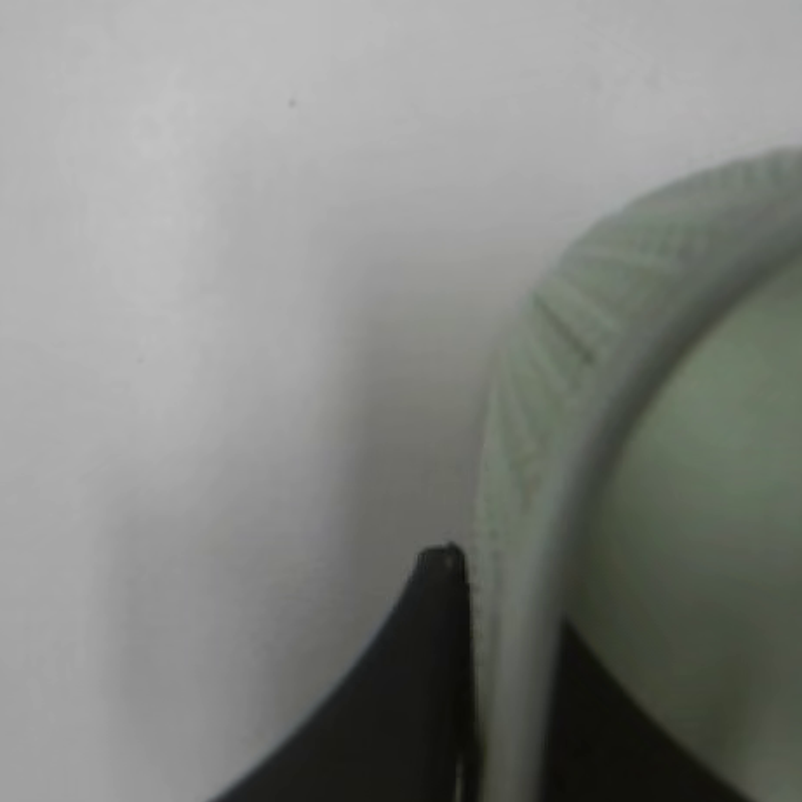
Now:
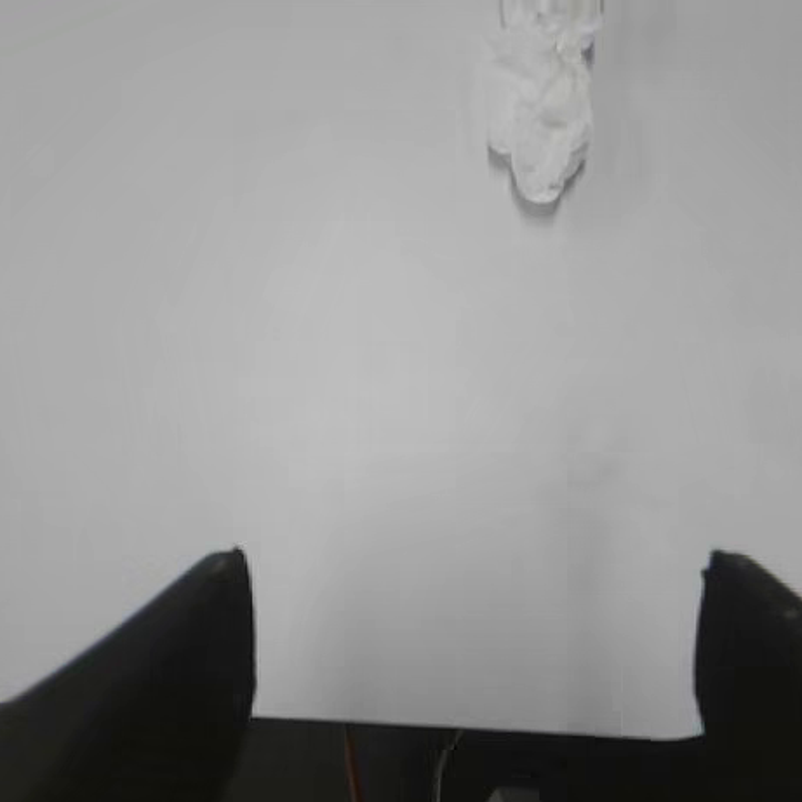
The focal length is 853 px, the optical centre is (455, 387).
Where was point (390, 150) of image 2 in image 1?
out of view
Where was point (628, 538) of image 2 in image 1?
out of view
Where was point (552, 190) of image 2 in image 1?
out of view
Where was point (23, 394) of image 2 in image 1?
out of view
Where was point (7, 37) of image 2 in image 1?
out of view
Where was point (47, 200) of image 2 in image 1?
out of view
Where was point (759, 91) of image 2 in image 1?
[205, 291]
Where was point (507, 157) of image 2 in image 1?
out of view
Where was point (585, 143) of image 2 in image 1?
out of view
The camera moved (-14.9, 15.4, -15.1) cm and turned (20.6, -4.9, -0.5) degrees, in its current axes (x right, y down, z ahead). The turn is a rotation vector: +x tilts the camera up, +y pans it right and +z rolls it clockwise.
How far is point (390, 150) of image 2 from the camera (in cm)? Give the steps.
In image 1: out of view, so can't triangulate
Depth by eye ≈ 30.7 cm
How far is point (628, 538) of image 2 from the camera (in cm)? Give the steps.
In image 1: out of view, so can't triangulate
Depth by eye ≈ 28.6 cm
